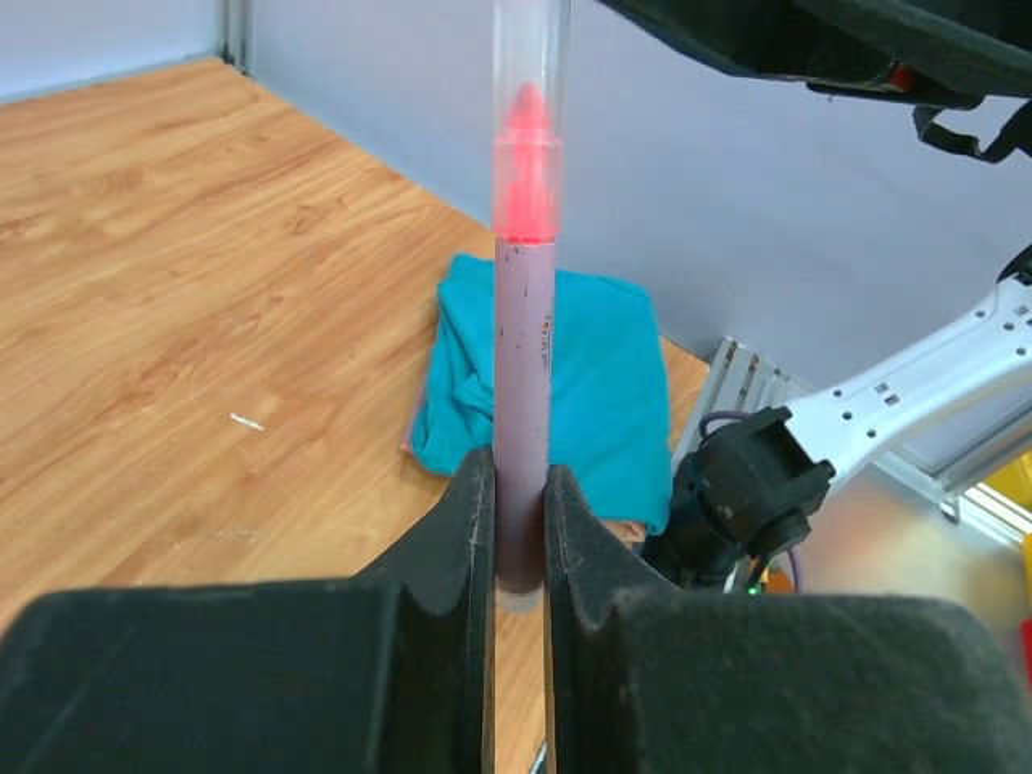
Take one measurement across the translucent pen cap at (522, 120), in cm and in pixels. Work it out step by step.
Physical size ≈ 1.1 cm
Endpoints: (496, 120), (562, 122)
Size in the image = sqrt((562 - 496)^2 + (122 - 120)^2) = 66 px
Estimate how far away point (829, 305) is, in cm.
67.2
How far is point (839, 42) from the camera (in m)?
0.150
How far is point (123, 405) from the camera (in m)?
0.437
